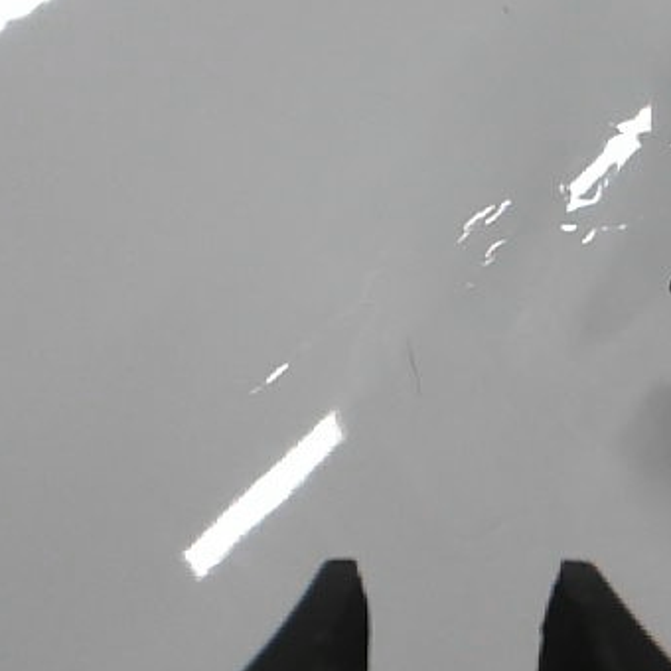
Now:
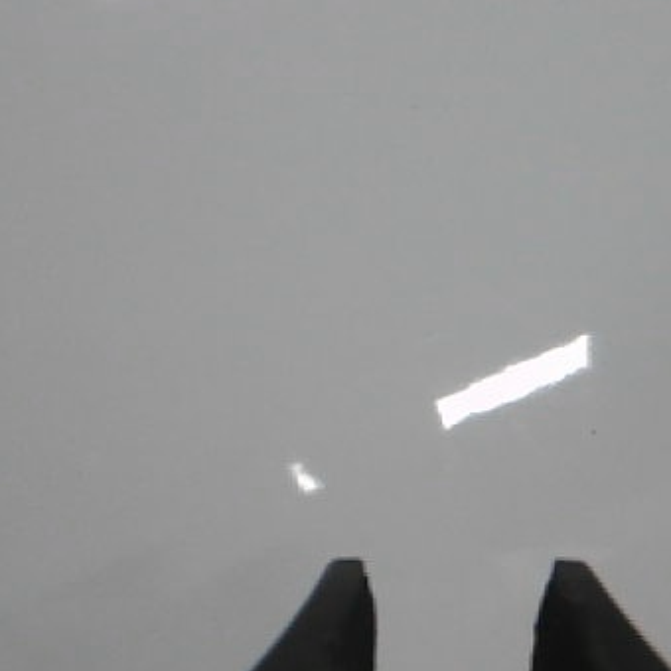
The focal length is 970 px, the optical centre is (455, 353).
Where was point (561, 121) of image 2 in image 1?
out of view
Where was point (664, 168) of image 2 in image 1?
out of view
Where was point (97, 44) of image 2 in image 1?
out of view
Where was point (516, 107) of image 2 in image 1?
out of view
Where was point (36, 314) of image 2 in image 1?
out of view
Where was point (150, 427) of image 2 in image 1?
out of view
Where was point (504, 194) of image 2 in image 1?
out of view
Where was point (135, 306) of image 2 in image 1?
out of view
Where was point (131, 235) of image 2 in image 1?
out of view
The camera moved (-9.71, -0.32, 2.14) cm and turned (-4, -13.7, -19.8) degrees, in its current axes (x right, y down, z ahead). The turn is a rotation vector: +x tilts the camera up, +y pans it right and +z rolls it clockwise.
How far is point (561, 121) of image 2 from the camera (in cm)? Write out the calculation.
Same point in image 1: out of view, so can't triangulate
Depth by eye ≈ 20.7 cm
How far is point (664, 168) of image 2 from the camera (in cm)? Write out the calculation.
Same point in image 1: out of view, so can't triangulate
Depth by eye ≈ 21.2 cm
